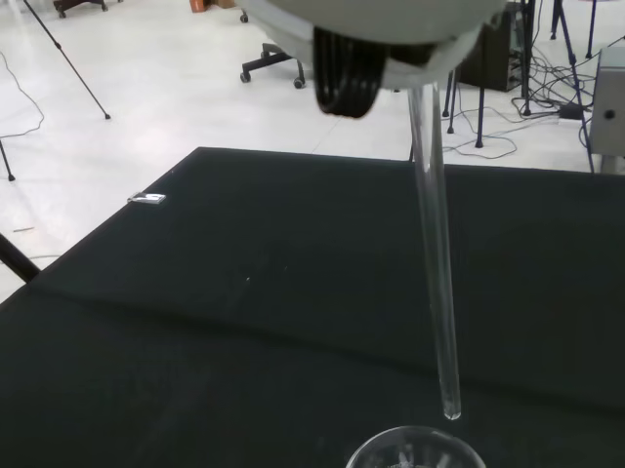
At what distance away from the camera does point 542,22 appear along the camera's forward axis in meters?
3.657

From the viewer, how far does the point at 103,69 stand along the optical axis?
3.944 meters

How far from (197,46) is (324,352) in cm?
405.1

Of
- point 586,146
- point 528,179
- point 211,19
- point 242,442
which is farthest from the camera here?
point 211,19

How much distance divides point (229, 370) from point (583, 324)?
285 millimetres

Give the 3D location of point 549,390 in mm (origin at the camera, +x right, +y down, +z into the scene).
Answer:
(166, 111, 429)

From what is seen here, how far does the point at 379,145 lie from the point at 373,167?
1.840m

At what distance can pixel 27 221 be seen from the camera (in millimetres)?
2337

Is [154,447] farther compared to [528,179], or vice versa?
[528,179]

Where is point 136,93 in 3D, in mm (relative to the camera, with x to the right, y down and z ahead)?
(-1042, -828, 3493)

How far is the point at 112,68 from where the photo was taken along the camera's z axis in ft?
12.923

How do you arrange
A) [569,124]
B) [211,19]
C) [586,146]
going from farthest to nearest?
[211,19] → [569,124] → [586,146]

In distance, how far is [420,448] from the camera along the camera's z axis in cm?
30.1

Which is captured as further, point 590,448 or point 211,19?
point 211,19

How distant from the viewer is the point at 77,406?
468 millimetres

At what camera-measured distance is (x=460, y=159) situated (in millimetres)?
2386

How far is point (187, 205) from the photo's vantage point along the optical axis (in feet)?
2.373

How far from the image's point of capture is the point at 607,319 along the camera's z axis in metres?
0.482

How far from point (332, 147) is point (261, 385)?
218.9 centimetres

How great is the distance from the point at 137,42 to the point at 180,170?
4027 millimetres

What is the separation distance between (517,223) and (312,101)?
2.565 meters

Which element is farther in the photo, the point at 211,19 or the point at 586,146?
the point at 211,19

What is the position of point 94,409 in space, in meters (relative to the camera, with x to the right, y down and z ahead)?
(-0.170, 0.135, 0.462)
